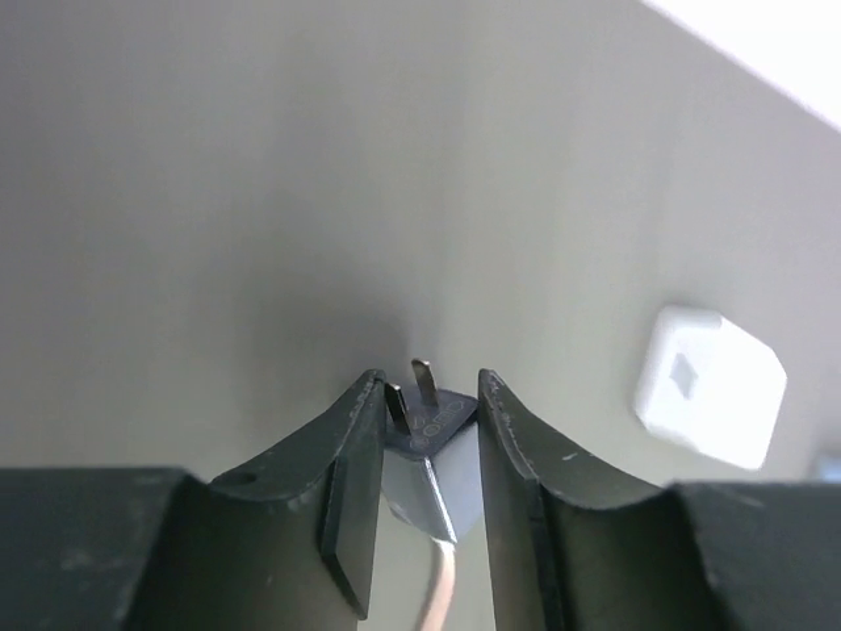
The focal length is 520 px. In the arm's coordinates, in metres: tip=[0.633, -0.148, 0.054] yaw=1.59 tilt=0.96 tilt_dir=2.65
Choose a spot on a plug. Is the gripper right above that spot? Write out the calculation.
Plug: pixel (430, 460)
Spot straight below the gripper: (430, 382)
Offset right in the image ≈ -0.012 m
Offset up in the image ≈ -0.015 m
Image right, in the arm's axes = (cos(yaw), sin(yaw)) = (cos(1.59), sin(1.59)) = (-0.019, 1.000)
Image up, in the arm's axes = (-sin(yaw), cos(yaw)) = (-1.000, -0.019)
Move = offset right × image right + offset up × image up = -0.012 × (-0.019, 1.000) + (-0.015) × (-1.000, -0.019) = (0.015, -0.012) m
Goal = tip + move = (0.633, -0.148) + (0.015, -0.012) = (0.648, -0.160) m
Length of the move = √(0.015² + (-0.012)²) = 0.019 m
Lined up (within 0.02 m)? 0.019 < 0.02, so yes
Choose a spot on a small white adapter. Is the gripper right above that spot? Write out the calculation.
Small white adapter: pixel (711, 388)
Spot straight below the gripper: (430, 382)
Offset right in the image ≈ 0.135 m
Offset up in the image ≈ -0.017 m
Image right, in the arm's axes = (cos(yaw), sin(yaw)) = (cos(1.59), sin(1.59)) = (-0.019, 1.000)
Image up, in the arm's axes = (-sin(yaw), cos(yaw)) = (-1.000, -0.019)
Move = offset right × image right + offset up × image up = 0.135 × (-0.019, 1.000) + (-0.017) × (-1.000, -0.019) = (0.014, 0.135) m
Goal = tip + move = (0.633, -0.148) + (0.014, 0.135) = (0.647, -0.013) m
Length of the move = √(0.014² + 0.135²) = 0.136 m
Lined up (within 0.02 m)? 0.136 ≥ 0.02, so no
